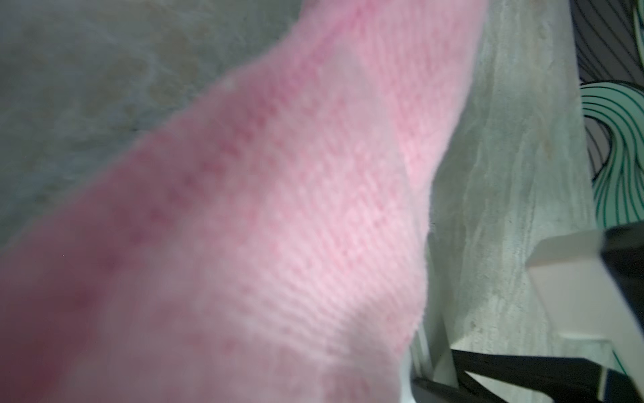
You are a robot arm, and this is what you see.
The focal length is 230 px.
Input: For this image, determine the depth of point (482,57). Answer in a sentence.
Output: From the viewpoint of this photo, point (482,57) is 0.225 m away.
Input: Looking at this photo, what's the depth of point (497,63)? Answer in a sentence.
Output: The picture puts point (497,63) at a depth of 0.237 m.
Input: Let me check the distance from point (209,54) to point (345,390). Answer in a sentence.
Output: The distance separating point (209,54) and point (345,390) is roughly 0.141 m.
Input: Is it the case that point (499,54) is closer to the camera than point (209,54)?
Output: no
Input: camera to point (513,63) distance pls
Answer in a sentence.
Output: Point (513,63) has a depth from the camera of 0.253 m.
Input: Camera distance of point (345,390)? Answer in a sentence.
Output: The camera sees point (345,390) at a depth of 0.062 m.
